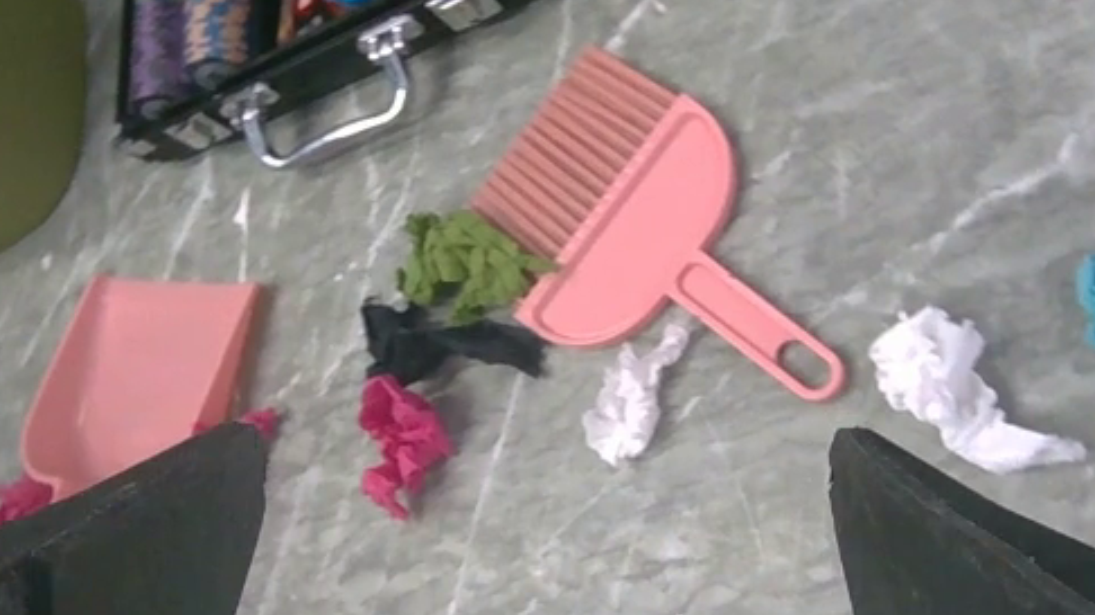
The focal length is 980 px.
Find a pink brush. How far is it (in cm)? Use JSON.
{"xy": [611, 185], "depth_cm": 42.1}
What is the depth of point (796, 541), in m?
0.355
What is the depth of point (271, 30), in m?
0.550
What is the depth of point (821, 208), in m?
0.383
